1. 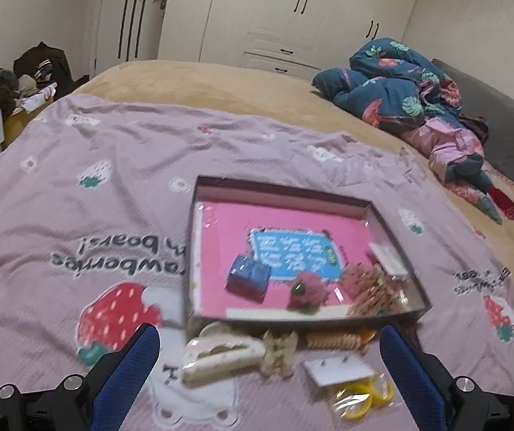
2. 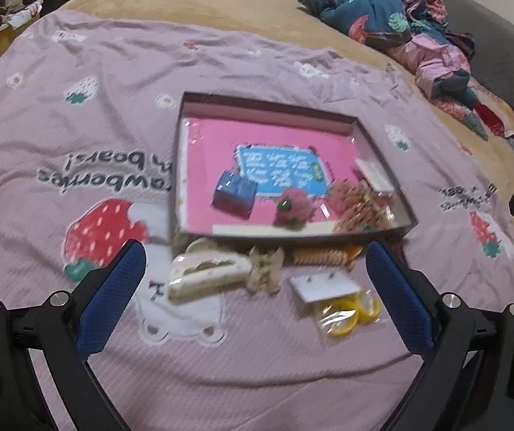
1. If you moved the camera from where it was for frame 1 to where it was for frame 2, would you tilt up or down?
Down.
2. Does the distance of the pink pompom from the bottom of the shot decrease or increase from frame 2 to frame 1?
Decrease.
